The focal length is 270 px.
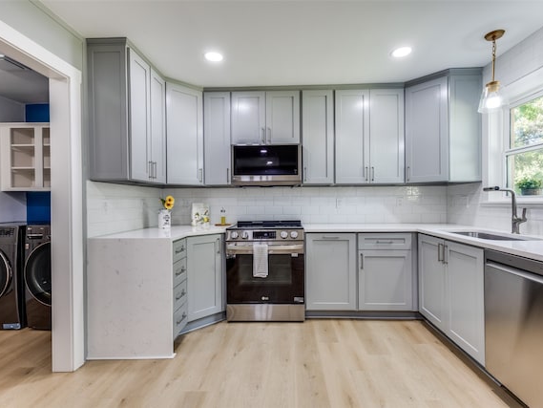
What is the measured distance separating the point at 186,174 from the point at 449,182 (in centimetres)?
273

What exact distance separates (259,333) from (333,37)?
2.57 metres

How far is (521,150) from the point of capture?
2250 mm

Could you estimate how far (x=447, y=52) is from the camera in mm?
2230

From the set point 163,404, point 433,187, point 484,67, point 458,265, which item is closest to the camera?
point 163,404

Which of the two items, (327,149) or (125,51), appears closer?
(125,51)

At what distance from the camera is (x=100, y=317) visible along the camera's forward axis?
2086 mm

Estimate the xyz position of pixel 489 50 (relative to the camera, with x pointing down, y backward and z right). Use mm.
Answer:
(-1314, -2206, 1865)

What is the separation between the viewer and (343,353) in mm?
2080

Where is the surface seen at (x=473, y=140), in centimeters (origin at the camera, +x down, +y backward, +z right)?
(-63, -257, 201)

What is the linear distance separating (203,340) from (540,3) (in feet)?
11.5

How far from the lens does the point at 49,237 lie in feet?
8.70

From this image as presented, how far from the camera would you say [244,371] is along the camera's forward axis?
1.90 metres

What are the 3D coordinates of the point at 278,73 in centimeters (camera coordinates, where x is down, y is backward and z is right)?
(-130, -264, 7)

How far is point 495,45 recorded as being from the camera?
215 centimetres

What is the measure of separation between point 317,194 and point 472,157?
163 cm

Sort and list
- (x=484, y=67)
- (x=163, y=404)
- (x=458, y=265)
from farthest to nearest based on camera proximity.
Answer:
(x=484, y=67)
(x=458, y=265)
(x=163, y=404)

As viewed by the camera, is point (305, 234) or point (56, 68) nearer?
point (56, 68)

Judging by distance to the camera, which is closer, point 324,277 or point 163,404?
point 163,404

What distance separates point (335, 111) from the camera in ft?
9.62

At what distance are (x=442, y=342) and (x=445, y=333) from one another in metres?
0.11

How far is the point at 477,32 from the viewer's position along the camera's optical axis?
1.96m

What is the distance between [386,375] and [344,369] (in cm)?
28
